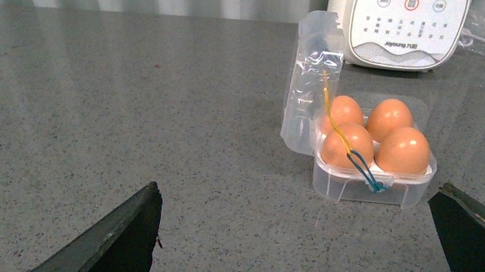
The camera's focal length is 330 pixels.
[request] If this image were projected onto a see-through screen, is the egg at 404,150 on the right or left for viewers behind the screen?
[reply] left
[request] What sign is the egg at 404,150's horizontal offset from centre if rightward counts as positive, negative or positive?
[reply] positive
